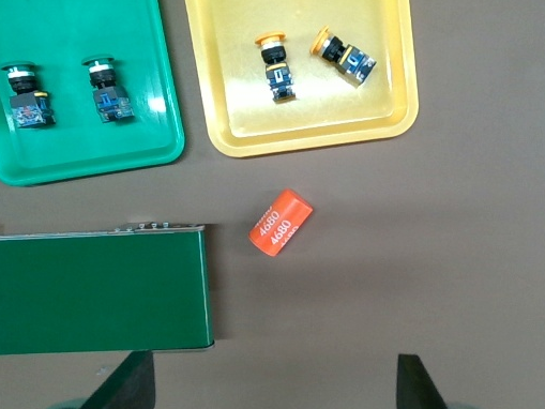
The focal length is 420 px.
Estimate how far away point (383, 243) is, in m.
0.567
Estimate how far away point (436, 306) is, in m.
0.582
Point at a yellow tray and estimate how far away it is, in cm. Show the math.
Location: (315, 133)
Edges: (195, 58), (412, 36)
Apparent size = √((412 - 195)² + (58 - 36)²) = 218 px
Actual size ≈ 26.7 cm
Distance = focal length · actual size / apparent size = 420 · 26.7 / 218 = 51.4 cm
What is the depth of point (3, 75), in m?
0.529
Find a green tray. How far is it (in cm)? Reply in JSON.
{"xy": [67, 157], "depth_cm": 54.7}
